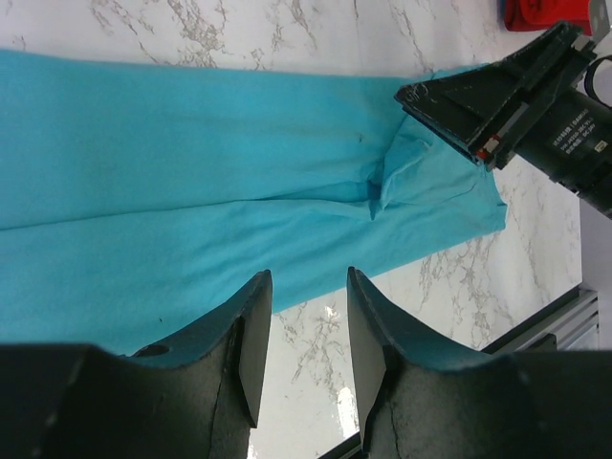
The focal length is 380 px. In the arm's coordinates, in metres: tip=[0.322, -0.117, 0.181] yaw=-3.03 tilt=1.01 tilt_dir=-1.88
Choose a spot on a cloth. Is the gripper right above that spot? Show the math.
Cloth: at (158, 184)
Going straight down, the gripper lands at: (191, 256)
Gap right in the image: about -0.024 m
Gap up in the image: about 0.054 m
Image right, in the arm's axes = (cos(yaw), sin(yaw)) = (cos(-3.03), sin(-3.03)) = (-0.994, -0.111)
Image up, in the arm's axes = (-sin(yaw), cos(yaw)) = (0.111, -0.994)
Move = gap right * image right + gap up * image up = -0.024 * (-0.994, -0.111) + 0.054 * (0.111, -0.994) = (0.030, -0.051) m
Target = tip + move = (0.322, -0.117) + (0.030, -0.051) = (0.352, -0.168) m
Length of the move = sqrt(0.030^2 + (-0.051)^2) = 0.059 m
Lined up (within 0.02 m)? 0.059 >= 0.02, so no
